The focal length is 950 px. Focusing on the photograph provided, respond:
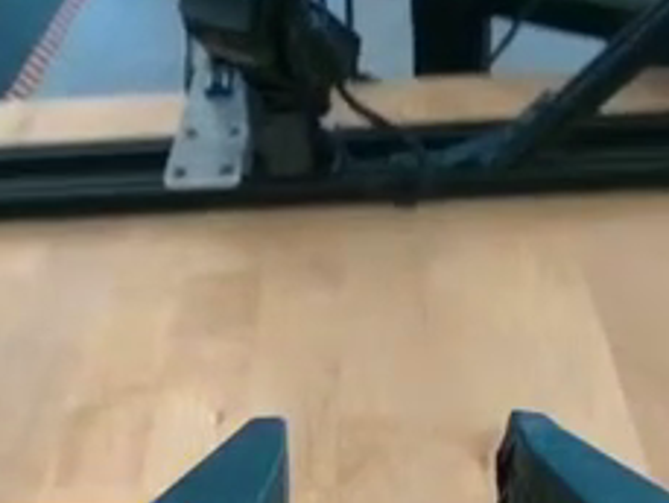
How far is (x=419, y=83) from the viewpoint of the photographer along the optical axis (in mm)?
761

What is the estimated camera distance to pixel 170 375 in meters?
0.502

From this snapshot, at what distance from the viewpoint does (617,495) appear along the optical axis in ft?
0.272

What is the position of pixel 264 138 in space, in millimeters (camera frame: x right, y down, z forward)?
(-46, -72, 617)

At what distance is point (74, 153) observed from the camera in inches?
26.33

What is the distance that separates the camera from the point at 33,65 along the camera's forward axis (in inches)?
112.85

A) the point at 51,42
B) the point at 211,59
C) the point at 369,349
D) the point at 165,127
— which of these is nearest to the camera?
the point at 369,349

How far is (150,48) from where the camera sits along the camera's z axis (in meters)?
2.906

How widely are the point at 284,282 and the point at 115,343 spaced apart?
106 mm

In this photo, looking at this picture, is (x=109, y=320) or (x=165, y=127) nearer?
(x=109, y=320)

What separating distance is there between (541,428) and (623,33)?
0.520m

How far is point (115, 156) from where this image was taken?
66.6 cm

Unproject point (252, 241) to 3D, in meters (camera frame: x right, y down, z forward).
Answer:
(-0.052, -0.006, 0.602)

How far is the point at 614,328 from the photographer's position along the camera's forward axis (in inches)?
20.22

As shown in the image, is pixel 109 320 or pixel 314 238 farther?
pixel 314 238

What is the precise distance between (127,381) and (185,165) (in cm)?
18.8

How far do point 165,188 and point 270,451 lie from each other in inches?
21.42

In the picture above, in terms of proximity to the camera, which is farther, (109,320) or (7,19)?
(7,19)

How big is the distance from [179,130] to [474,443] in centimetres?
33.4

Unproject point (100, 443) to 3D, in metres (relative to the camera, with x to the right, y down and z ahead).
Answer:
(-0.117, 0.096, 0.466)

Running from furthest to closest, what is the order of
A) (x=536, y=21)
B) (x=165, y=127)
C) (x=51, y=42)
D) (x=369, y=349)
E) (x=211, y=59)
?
(x=51, y=42) > (x=536, y=21) > (x=165, y=127) > (x=211, y=59) > (x=369, y=349)

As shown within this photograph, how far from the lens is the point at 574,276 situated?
55.4 centimetres

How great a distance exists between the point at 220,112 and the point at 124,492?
1.091 feet
